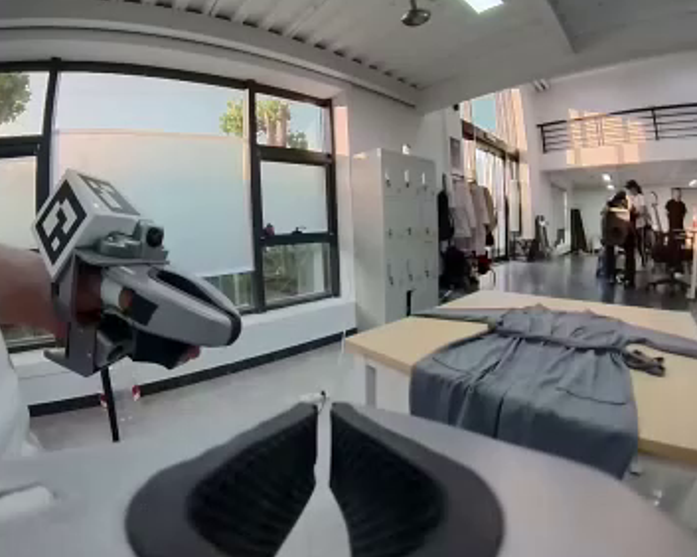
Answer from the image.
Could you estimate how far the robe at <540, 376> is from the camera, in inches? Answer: Around 24.0 in.
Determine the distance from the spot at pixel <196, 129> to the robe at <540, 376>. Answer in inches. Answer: Around 107.9 in.
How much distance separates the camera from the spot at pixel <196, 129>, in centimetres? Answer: Around 214.1 cm.
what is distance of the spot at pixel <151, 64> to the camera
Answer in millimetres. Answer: Around 1756 mm.
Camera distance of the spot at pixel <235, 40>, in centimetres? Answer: Around 183.9 cm.
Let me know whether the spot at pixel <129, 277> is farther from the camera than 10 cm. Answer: Yep.
